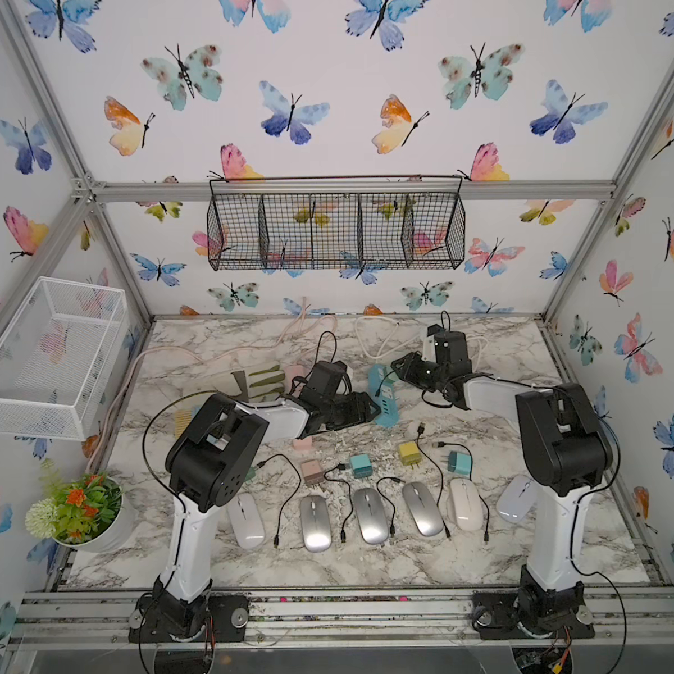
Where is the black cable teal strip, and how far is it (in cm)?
(481, 498), 89.1 cm
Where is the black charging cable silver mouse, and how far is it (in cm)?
(341, 467), 94.0 cm
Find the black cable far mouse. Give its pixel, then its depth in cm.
(420, 429), 99.9 cm
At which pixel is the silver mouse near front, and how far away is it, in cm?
(316, 528), 83.6 cm
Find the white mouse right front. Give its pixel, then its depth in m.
(467, 504), 0.860 m
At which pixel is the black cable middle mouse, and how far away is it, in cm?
(392, 529), 85.2 cm
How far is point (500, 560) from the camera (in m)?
0.820
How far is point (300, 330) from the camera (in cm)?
119.6
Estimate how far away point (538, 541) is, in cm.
64.1
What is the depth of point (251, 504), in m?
0.874
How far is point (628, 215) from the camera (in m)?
0.946
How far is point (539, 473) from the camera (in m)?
0.574
